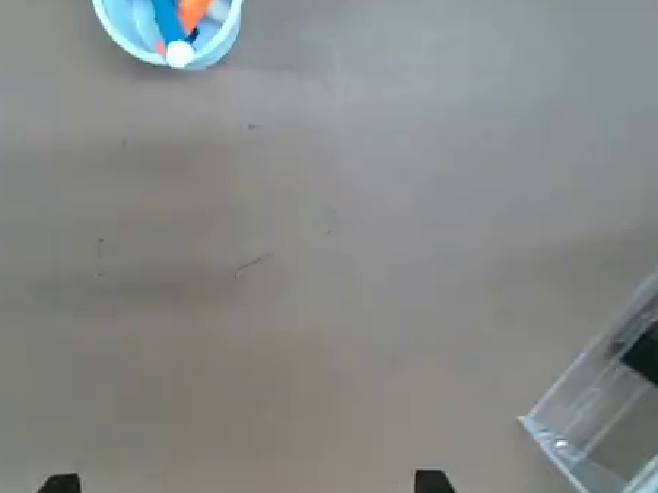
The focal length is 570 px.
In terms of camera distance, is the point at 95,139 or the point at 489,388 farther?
the point at 489,388

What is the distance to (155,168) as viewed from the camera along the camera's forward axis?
44.9 centimetres

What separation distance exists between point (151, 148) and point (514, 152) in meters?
0.293

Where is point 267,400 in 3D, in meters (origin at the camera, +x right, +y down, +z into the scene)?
(-0.056, 0.140, 0.505)

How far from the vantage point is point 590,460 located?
0.544 m

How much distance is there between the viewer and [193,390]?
0.496 m

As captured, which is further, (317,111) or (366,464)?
(366,464)

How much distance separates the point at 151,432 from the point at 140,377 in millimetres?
57

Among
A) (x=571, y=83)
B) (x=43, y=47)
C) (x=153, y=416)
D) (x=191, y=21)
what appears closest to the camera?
(x=191, y=21)

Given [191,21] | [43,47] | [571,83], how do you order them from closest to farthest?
[191,21] → [43,47] → [571,83]

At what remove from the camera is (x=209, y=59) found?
413 mm

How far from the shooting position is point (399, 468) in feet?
1.754

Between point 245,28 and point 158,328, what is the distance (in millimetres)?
256

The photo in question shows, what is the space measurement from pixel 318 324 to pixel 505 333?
167 mm

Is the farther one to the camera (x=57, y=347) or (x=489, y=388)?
(x=489, y=388)

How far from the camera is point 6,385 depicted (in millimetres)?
479

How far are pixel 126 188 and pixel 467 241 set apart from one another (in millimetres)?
287

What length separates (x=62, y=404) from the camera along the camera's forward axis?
19.20 inches

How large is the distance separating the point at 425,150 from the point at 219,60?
177 mm

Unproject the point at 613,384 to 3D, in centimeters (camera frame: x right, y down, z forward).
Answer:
(26.0, 12.7, 53.1)

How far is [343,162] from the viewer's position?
46.3 cm

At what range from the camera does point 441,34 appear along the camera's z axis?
448mm

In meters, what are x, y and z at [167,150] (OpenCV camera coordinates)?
(-0.130, -0.076, 0.447)
